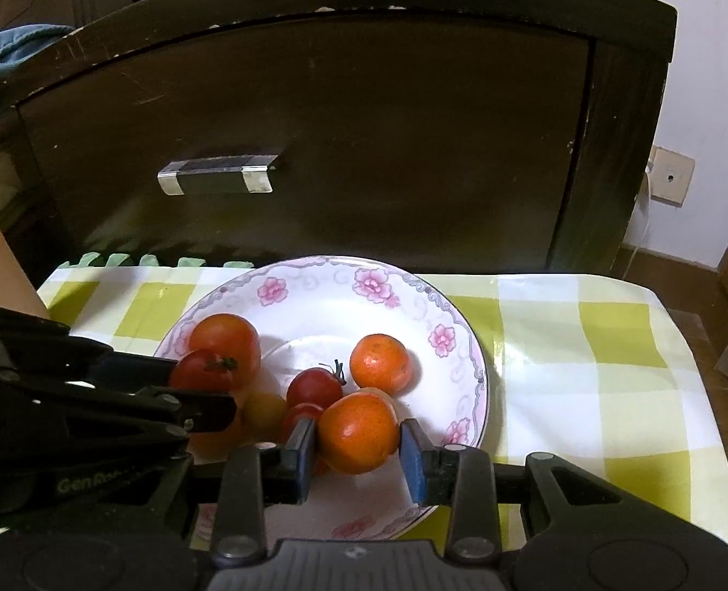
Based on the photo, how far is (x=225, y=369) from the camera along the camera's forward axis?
0.587 feet

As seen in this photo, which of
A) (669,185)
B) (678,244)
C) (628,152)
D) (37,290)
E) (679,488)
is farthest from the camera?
(678,244)

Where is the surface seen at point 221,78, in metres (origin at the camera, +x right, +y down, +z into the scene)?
(-0.087, -0.139, 0.215)

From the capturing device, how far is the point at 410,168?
0.773 ft

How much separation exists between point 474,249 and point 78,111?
1.074ft

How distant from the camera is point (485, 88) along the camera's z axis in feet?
0.63

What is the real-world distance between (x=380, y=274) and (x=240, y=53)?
164 millimetres

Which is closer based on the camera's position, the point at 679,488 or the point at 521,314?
the point at 679,488

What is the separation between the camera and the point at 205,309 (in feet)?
0.78

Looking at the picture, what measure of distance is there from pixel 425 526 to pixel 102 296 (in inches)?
12.22

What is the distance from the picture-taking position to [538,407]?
0.658 feet

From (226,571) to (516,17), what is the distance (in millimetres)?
237

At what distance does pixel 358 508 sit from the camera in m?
0.16

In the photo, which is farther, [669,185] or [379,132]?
[669,185]

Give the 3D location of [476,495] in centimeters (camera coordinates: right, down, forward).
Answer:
(2.3, 3.9, 7.1)

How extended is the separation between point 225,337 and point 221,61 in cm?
16.9

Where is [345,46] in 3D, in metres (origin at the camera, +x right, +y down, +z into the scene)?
(-0.010, -0.139, 0.192)

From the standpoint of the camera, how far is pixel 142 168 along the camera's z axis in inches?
10.68

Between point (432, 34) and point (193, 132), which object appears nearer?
point (432, 34)

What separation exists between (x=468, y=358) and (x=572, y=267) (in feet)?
0.39

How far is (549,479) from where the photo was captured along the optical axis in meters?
0.07

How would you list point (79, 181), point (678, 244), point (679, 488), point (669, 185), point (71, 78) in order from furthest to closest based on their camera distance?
point (678, 244) → point (669, 185) → point (79, 181) → point (71, 78) → point (679, 488)

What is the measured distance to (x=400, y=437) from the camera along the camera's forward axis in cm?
13.3
